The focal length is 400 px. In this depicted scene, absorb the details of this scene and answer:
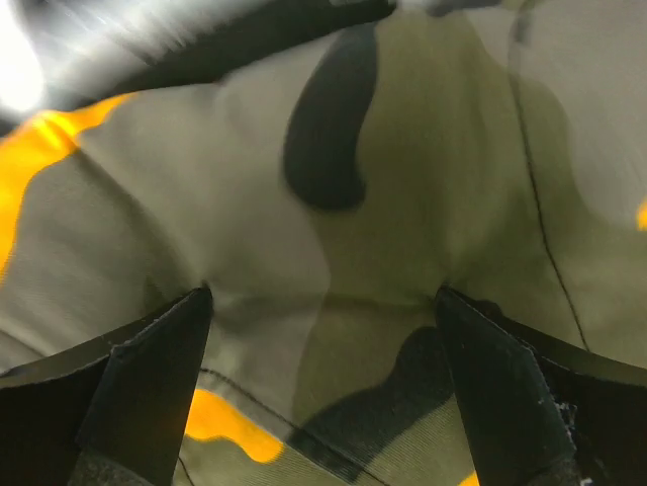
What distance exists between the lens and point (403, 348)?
0.139m

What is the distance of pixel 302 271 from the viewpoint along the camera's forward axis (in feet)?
0.457

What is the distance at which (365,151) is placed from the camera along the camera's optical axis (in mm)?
136

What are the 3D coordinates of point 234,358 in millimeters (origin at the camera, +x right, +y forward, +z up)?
(-34, 143, -40)

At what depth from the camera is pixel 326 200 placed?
5.44 inches

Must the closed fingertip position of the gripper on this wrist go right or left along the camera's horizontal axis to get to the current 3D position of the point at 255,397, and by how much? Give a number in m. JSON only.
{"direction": "left", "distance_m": 0.024}

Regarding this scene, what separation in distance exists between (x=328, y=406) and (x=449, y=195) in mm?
84

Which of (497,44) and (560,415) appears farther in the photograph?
(497,44)

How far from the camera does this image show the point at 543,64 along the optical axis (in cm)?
13.5

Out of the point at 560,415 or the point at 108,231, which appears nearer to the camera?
the point at 560,415

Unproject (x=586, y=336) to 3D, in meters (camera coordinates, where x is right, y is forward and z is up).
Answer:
(0.086, 0.130, -0.030)

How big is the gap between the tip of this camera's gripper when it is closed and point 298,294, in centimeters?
1.2

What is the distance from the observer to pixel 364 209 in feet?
0.450

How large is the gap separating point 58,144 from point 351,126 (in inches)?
4.23

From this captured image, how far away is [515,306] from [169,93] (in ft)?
0.469

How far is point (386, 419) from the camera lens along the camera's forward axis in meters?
0.136

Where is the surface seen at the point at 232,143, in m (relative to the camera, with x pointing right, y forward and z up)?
(-0.034, 0.139, 0.037)

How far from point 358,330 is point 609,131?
0.110 metres

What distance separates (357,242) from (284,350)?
4.7 cm

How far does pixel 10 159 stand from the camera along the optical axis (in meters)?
0.141

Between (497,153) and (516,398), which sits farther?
(497,153)

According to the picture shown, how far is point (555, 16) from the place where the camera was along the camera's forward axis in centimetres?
13.7

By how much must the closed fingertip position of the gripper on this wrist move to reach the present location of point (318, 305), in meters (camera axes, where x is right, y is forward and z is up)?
(-0.001, -0.007, -0.001)

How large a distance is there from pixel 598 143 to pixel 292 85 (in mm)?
106

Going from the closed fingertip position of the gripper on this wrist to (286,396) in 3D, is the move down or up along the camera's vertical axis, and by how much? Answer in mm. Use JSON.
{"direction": "down", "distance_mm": 33}
